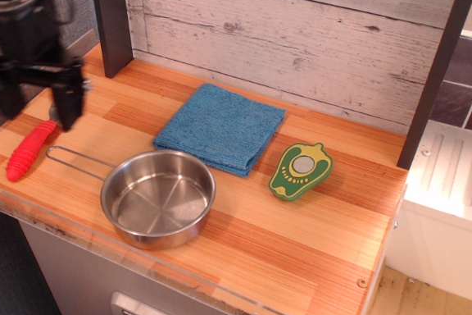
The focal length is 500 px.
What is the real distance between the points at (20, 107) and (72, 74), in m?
0.084
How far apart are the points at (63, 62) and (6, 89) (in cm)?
7.5
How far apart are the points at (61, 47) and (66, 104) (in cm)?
4.4
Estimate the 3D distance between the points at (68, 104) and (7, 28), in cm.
7.0
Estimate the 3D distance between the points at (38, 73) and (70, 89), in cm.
3.2
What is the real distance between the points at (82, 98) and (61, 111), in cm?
2.4
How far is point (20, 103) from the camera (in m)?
0.440
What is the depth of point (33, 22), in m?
0.368
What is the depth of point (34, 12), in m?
0.366
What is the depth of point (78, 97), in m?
0.416
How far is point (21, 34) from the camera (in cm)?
36.1
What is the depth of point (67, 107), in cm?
39.4
